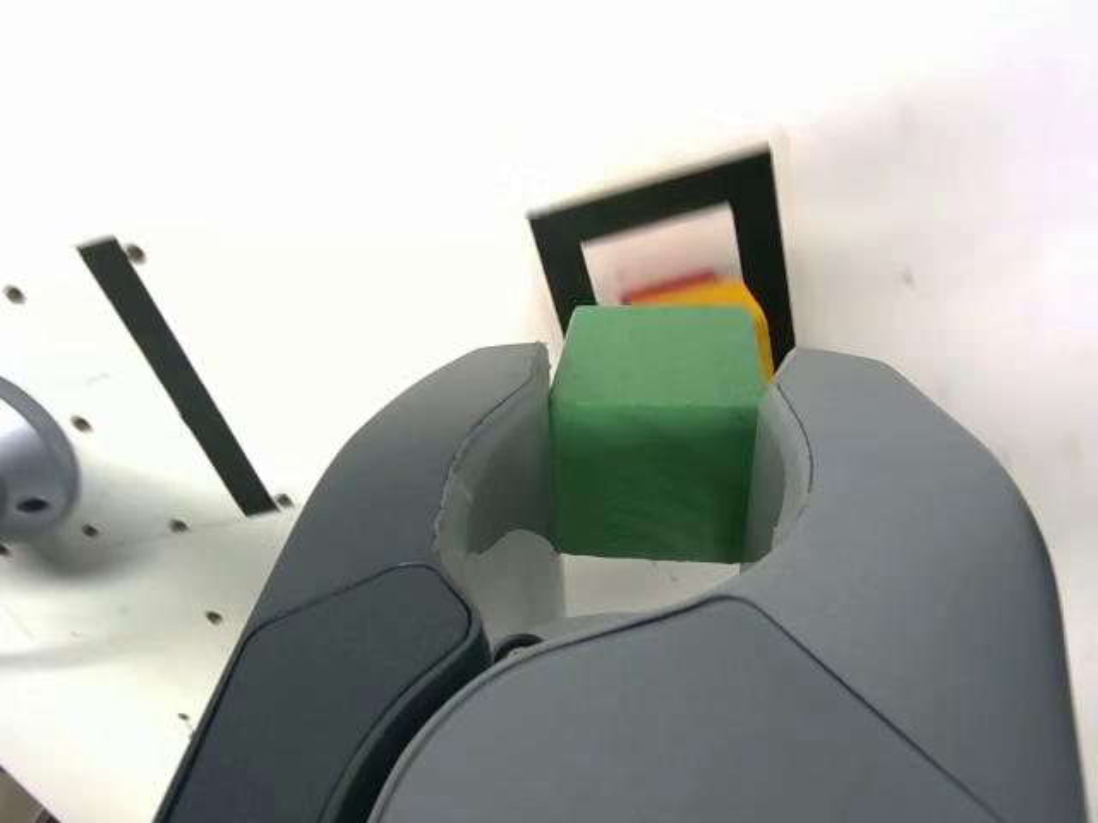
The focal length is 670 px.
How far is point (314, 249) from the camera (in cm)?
28.1
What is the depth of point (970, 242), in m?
0.267
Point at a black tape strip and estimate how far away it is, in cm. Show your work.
Location: (105, 258)
Opposite edges: (95, 242), (264, 512)
Span in pixels = √((264 − 95)² + (512 − 242)²) = 319 px
Actual span ≈ 14.8 cm
Distance from the camera = focal length × actual span / span in pixels = 670 × 14.8 / 319 = 31.1 cm
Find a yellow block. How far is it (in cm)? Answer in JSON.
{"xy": [711, 292], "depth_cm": 26.4}
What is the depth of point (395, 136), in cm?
25.8
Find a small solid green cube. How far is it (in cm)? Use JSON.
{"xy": [654, 492], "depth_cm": 11.6}
